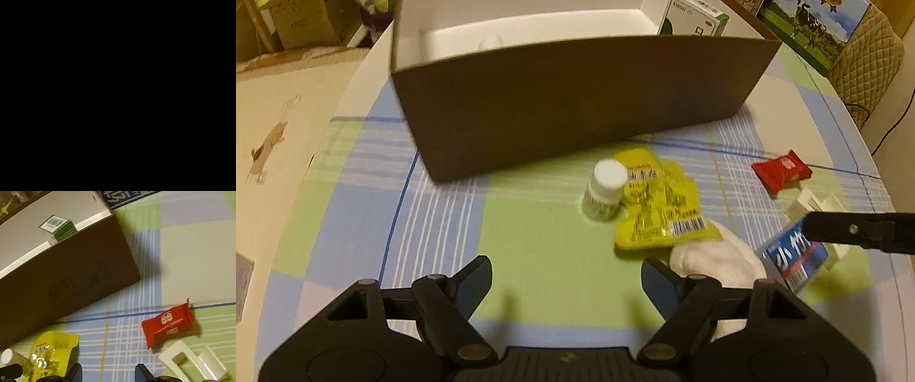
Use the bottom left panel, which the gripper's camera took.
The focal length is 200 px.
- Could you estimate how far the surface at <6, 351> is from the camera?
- 25.0 cm.
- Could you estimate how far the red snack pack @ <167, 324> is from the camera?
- 22.4 cm.
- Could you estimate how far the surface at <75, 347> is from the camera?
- 27.5 cm.
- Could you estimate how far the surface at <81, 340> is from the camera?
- 28.0 cm.
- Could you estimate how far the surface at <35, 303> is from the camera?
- 27.1 cm.
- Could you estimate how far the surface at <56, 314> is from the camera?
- 30.3 cm.
